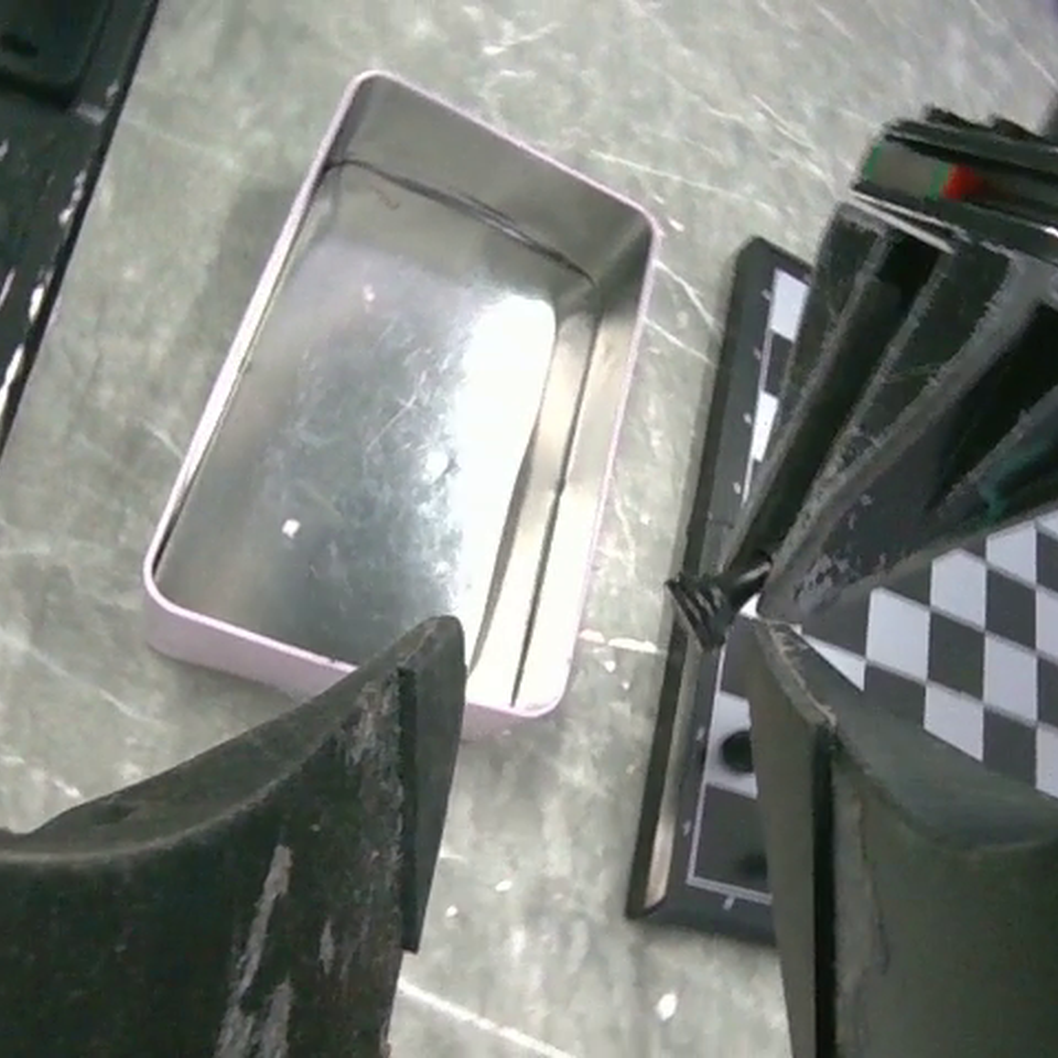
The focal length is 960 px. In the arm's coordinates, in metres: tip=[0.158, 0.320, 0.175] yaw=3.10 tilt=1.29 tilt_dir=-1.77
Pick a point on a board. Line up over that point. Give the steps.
Board: at (1015, 662)
Going straight down, the gripper lands at: (356, 770)
Offset right in the picture ≈ 0.271 m
Offset up in the picture ≈ 0.060 m
Picture right, in the arm's axes = (cos(yaw), sin(yaw)) = (cos(3.10), sin(3.10)) = (-0.999, 0.042)
Picture up, in the arm's axes = (-sin(yaw), cos(yaw)) = (-0.042, -0.999)
Move = offset right × picture right + offset up × picture up = 0.271 × (-0.999, 0.042) + 0.060 × (-0.042, -0.999) = (-0.273, -0.049) m
New position = tip + move = (0.158, 0.320) + (-0.273, -0.049) = (-0.115, 0.271) m
Distance to move = √((-0.273)² + (-0.049)²) = 0.277 m
Lined up before moving (within 0.02 m)? 0.277 ≥ 0.02, so no
